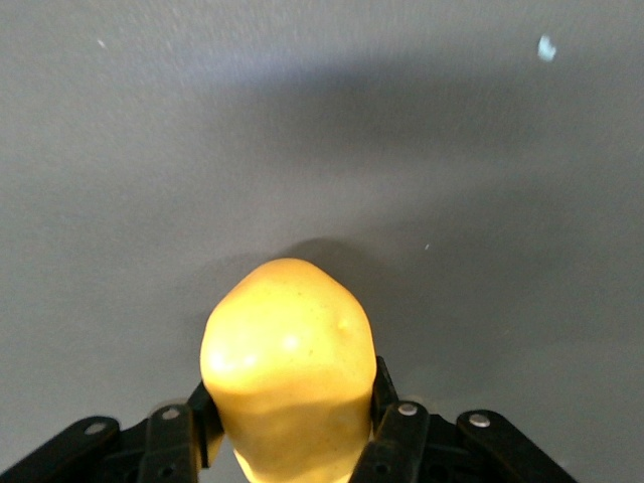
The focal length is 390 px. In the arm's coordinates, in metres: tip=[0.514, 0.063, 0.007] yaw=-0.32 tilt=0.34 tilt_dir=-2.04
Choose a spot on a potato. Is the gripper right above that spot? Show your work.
Potato: pixel (289, 354)
Going straight down, the gripper lands at: (304, 365)
Offset right in the image ≈ 0.001 m
Offset up in the image ≈ 0.047 m
Image right, in the arm's axes = (cos(yaw), sin(yaw)) = (cos(-0.32), sin(-0.32)) = (0.949, -0.315)
Image up, in the arm's axes = (-sin(yaw), cos(yaw)) = (0.315, 0.949)
Move = offset right * image right + offset up * image up = 0.001 * (0.949, -0.315) + 0.047 * (0.315, 0.949) = (0.016, 0.044) m
Target = tip + move = (0.514, 0.063) + (0.016, 0.044) = (0.530, 0.107) m
Distance to move = sqrt(0.016^2 + 0.044^2) = 0.047 m
Lined up (within 0.02 m)? 0.047 >= 0.02, so no
